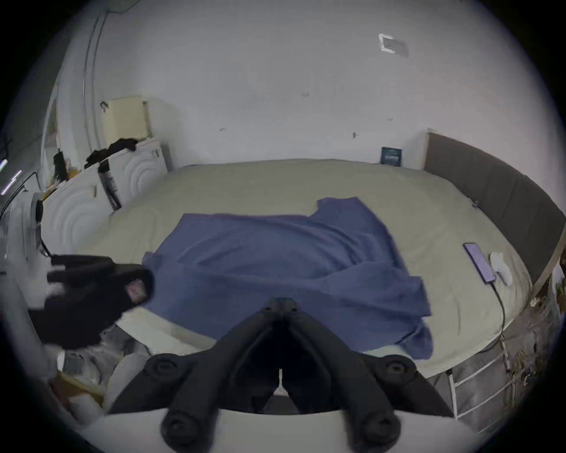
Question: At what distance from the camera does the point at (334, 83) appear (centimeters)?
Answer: 80.5 centimetres.

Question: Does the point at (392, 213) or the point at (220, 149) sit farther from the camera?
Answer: The point at (220, 149).

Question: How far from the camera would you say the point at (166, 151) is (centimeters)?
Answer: 125.1 centimetres.

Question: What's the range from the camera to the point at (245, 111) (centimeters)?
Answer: 100.4 centimetres.

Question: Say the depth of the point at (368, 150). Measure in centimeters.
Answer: 103.6 centimetres.

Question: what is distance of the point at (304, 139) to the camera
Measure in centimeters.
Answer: 107.1 centimetres.

